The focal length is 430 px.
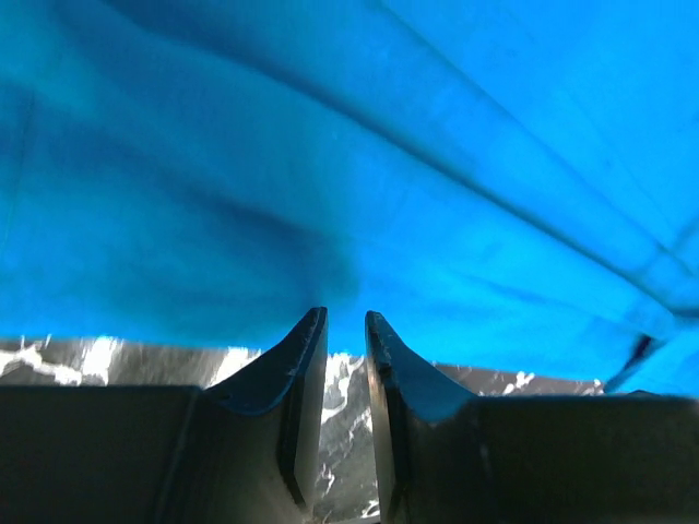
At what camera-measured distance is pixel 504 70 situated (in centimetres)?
12.8

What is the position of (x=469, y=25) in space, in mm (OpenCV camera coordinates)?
(32, -66, 115)

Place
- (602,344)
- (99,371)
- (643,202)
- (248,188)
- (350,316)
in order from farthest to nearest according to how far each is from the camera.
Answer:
1. (602,344)
2. (643,202)
3. (350,316)
4. (99,371)
5. (248,188)

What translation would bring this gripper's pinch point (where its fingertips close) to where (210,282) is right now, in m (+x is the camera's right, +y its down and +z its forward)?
(-0.041, -0.014, -0.019)

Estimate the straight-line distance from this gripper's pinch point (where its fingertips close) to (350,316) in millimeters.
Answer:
20

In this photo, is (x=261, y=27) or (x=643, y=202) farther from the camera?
(x=643, y=202)

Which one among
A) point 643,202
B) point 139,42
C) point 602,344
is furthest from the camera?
point 602,344

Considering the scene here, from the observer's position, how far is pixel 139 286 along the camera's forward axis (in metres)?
0.12

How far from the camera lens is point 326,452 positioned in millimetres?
243

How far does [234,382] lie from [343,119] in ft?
0.25

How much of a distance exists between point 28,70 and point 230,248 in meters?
0.06

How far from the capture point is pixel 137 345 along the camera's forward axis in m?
0.14

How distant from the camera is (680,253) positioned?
265mm

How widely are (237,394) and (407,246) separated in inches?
3.90

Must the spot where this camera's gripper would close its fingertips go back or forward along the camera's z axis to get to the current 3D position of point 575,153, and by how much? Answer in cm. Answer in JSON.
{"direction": "forward", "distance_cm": 1.9}

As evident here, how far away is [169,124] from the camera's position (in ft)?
0.33

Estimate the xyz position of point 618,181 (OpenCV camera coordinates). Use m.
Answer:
(0.122, -0.038, 0.192)

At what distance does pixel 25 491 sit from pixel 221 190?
0.10 metres

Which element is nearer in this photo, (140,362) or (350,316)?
(140,362)

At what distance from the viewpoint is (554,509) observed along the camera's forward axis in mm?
30

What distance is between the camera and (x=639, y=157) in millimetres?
187

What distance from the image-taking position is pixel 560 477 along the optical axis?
0.03 meters

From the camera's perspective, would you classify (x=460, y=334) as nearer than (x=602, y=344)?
Yes

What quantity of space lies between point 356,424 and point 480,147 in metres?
0.16

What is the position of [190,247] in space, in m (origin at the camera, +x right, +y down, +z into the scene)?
(-0.046, -0.005, 0.121)

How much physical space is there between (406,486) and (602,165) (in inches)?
6.75

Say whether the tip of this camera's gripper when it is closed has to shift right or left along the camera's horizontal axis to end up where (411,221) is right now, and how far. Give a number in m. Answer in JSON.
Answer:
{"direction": "right", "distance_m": 0.024}
